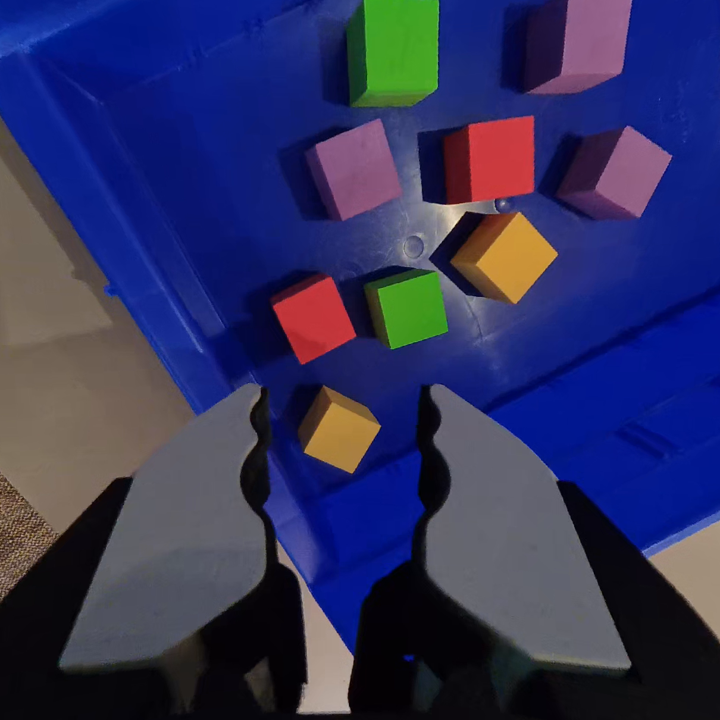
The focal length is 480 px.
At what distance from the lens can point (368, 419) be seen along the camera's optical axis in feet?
0.661

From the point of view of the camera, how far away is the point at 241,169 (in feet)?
0.631

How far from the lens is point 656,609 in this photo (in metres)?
0.066

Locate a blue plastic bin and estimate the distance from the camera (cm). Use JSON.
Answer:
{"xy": [702, 377], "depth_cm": 21.2}

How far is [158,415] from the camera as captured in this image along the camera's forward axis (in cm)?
20.7

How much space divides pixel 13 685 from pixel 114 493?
0.035 metres

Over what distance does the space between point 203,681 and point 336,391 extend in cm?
17.0

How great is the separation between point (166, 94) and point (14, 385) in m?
0.126

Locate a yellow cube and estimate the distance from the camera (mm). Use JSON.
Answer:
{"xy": [337, 429], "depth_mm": 199}

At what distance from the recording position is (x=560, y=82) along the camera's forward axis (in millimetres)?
198

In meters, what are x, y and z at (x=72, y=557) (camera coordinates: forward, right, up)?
(0.071, -0.046, -0.032)

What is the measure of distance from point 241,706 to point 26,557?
1.150 m

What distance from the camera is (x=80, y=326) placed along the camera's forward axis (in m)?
0.192

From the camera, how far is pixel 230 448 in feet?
0.321

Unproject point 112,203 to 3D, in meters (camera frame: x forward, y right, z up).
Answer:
(0.143, -0.072, 0.043)

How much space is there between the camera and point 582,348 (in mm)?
248
